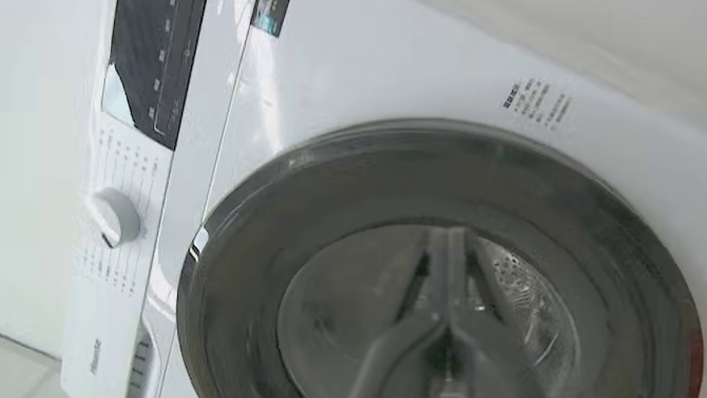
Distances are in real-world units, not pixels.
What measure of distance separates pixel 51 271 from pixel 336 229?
1.197 meters

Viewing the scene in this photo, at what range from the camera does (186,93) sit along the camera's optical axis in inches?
18.75

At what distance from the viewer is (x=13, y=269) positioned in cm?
143.6

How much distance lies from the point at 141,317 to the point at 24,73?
84.0 centimetres

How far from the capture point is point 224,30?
1.451ft

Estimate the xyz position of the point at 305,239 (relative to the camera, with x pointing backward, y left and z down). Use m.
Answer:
(-0.478, 0.042, 0.036)

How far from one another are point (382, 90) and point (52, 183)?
111.9 centimetres

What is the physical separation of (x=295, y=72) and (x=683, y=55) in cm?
78.1

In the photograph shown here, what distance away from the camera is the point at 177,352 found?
23.79 inches

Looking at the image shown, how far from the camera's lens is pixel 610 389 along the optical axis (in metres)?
0.467

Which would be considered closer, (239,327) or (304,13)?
(304,13)

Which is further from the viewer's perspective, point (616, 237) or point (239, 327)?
point (239, 327)

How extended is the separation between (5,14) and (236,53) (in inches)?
37.52

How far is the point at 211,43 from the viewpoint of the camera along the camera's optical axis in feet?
1.477

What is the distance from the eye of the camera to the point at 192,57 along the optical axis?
46.1 cm

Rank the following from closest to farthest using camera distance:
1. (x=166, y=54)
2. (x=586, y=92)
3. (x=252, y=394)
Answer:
(x=586, y=92)
(x=166, y=54)
(x=252, y=394)

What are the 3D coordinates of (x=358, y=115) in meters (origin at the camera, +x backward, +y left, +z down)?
(-0.440, -0.004, -0.069)

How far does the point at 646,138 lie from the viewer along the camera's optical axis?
38.6 cm

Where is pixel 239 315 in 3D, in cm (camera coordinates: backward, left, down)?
(-52.9, 11.0, 11.3)

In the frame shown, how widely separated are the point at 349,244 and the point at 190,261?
0.140 meters

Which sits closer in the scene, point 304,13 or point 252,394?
point 304,13

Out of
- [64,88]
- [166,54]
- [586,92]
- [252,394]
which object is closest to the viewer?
[586,92]

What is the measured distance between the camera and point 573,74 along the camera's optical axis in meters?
0.381
